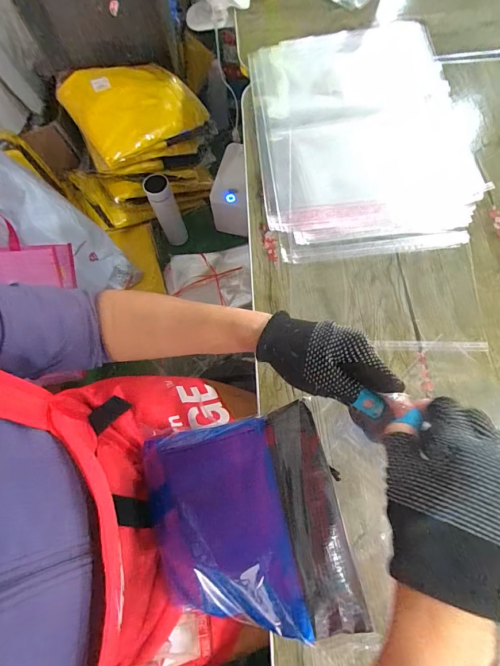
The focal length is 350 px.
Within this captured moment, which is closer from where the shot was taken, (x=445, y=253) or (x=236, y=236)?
(x=445, y=253)

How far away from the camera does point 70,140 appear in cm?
92.4

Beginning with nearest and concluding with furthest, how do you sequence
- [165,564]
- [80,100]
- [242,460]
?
1. [242,460]
2. [165,564]
3. [80,100]

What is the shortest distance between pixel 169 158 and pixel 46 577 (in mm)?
892

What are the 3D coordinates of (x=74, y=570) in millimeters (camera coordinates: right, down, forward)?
(-116, 158, 233)

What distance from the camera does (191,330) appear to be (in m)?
0.338

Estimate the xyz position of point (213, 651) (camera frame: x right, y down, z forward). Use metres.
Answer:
(-0.044, 0.386, 0.425)

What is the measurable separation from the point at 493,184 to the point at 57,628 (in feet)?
2.347

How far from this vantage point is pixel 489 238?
513 mm

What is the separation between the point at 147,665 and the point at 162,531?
0.147 meters

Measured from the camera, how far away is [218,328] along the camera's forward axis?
1.070 ft

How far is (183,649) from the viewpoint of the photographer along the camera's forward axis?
41.4 centimetres

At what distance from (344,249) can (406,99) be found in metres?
0.311

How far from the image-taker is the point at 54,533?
0.231m

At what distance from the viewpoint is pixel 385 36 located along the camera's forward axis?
2.083 ft

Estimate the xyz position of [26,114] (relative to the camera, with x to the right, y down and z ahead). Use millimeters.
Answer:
(-541, -528, 848)

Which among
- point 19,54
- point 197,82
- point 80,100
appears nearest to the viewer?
point 80,100

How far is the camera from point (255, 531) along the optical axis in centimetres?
33.8

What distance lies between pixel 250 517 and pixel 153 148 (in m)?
0.811

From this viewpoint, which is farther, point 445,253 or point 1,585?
point 445,253

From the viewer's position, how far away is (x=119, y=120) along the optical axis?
2.607ft

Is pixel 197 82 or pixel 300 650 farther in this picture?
pixel 197 82

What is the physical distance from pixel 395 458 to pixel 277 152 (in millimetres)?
510
